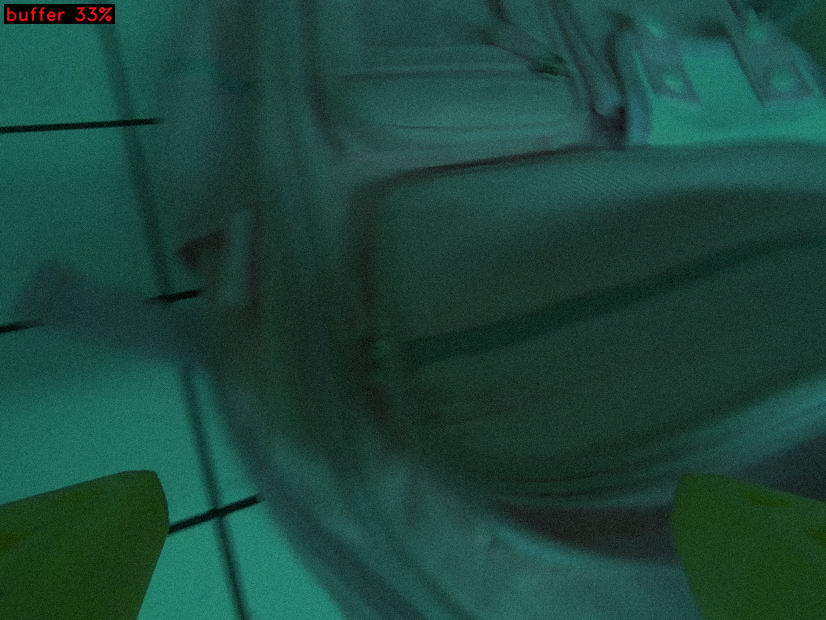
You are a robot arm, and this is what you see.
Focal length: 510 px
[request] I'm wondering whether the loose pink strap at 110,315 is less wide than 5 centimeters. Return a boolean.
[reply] true
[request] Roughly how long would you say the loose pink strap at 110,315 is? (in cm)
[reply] It's about 7.9 centimeters long.
